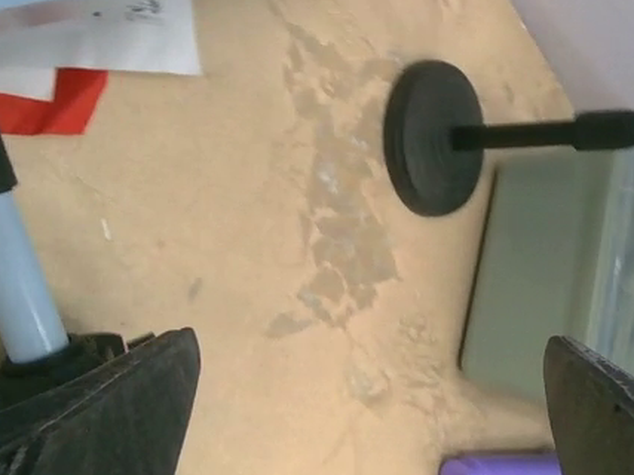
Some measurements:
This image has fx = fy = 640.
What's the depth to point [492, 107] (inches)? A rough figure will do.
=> 20 in, roughly.
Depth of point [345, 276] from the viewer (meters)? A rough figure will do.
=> About 0.39 m from the camera.
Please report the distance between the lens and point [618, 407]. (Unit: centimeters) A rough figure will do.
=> That's 9 cm.
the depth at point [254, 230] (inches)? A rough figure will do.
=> 13 in from the camera.
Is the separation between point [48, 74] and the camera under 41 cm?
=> yep
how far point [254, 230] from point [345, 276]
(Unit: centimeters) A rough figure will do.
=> ~8 cm
